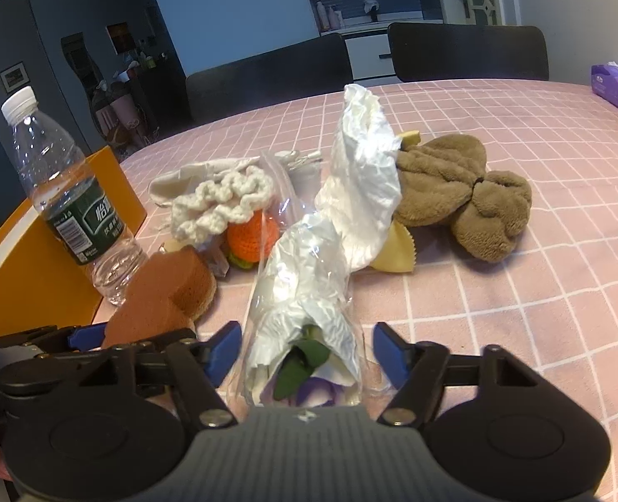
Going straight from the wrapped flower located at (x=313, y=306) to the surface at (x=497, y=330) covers 13 centimeters.
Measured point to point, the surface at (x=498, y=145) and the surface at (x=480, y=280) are 22 centimeters apart.
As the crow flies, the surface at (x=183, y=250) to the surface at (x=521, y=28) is 84 centimeters.
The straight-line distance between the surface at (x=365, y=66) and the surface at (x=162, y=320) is 199 centimeters.
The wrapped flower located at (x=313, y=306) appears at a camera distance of 12 centimeters.
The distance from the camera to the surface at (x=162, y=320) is 19 centimeters.
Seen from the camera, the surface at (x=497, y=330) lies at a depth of 16 centimeters.
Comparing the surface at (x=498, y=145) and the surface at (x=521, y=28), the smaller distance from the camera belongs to the surface at (x=498, y=145).
